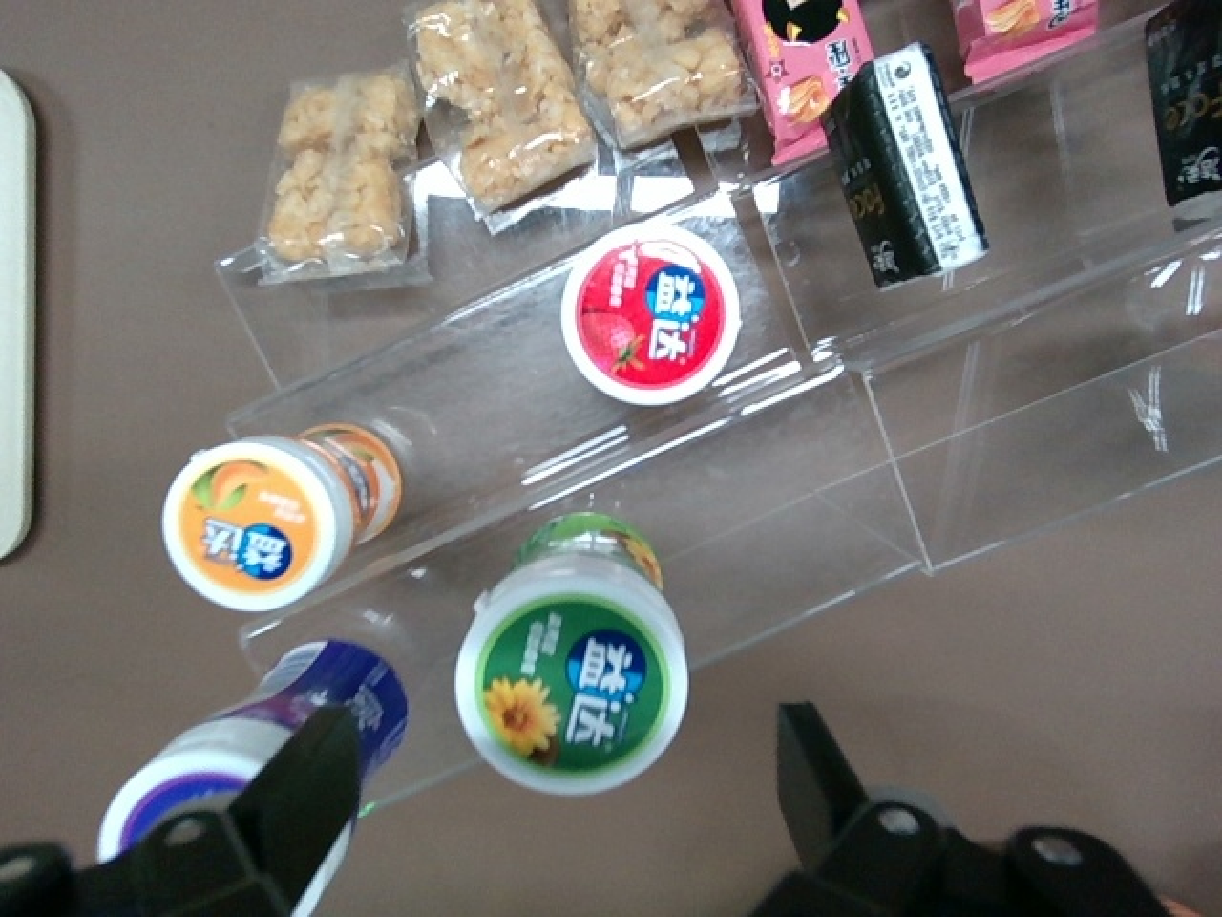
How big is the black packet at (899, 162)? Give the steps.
Physical size ≈ 7.3 cm
Edges: (870, 61), (931, 274)
Size in the image = √((931 − 870)² + (274 − 61)²) = 222 px
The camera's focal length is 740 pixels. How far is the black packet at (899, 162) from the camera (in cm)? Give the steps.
Distance from the camera = focal length × physical size ÷ size in the image = 740 × 7.3 ÷ 222 = 24.3 cm
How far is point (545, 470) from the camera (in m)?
0.398
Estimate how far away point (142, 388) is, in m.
0.395
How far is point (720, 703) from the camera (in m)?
0.416
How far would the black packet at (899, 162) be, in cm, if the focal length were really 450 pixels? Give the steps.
Distance from the camera = focal length × physical size ÷ size in the image = 450 × 7.3 ÷ 222 = 14.8 cm
